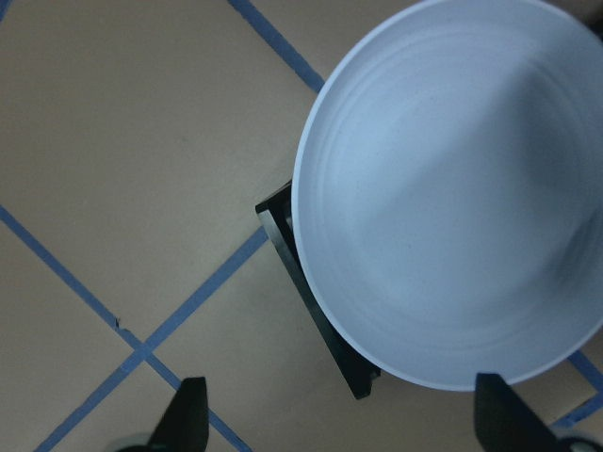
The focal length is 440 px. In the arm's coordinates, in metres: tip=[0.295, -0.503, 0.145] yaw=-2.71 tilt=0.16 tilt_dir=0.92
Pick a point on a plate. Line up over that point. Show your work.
Plate: at (447, 197)
Spot straight below the gripper: (345, 323)
Offset right in the picture ≈ 0.055 m
Offset up in the picture ≈ 0.056 m
Picture right, in the arm's axes = (cos(yaw), sin(yaw)) = (cos(-2.71), sin(-2.71)) = (-0.908, -0.418)
Picture up, in the arm's axes = (-sin(yaw), cos(yaw)) = (0.418, -0.908)
Move = offset right × picture right + offset up × picture up = 0.055 × (-0.908, -0.418) + 0.056 × (0.418, -0.908) = (-0.027, -0.074) m
New position = tip + move = (0.295, -0.503) + (-0.027, -0.074) = (0.268, -0.577) m
Length of the move = √((-0.027)² + (-0.074)²) = 0.079 m
Already lined up (within 0.02 m)? 0.079 ≥ 0.02, so no
